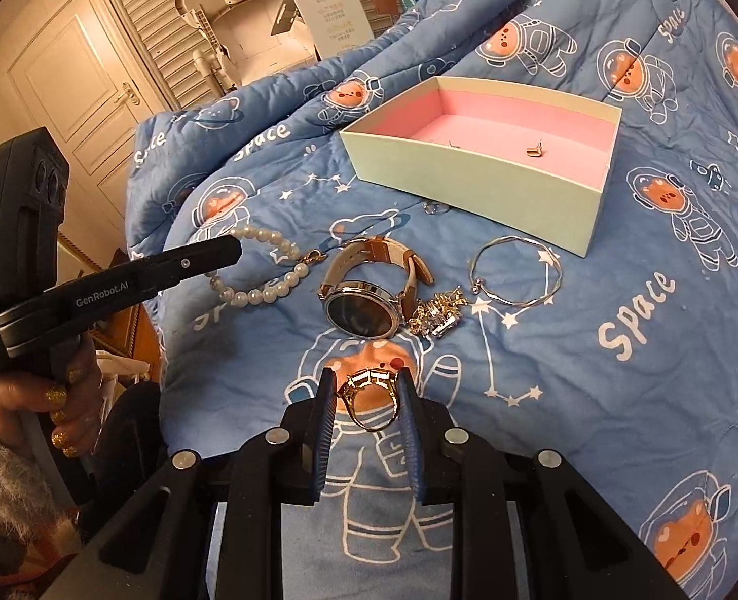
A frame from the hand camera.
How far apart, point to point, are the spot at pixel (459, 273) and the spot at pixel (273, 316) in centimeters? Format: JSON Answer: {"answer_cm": 11.7}
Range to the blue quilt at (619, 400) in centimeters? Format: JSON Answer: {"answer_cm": 10.4}
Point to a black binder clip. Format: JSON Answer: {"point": null}
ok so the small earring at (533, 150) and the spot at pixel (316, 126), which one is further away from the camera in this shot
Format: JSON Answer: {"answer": "spot at pixel (316, 126)"}
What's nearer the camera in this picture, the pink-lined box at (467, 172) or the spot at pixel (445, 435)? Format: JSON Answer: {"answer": "spot at pixel (445, 435)"}
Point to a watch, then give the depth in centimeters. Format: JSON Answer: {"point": [365, 293], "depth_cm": 14.9}
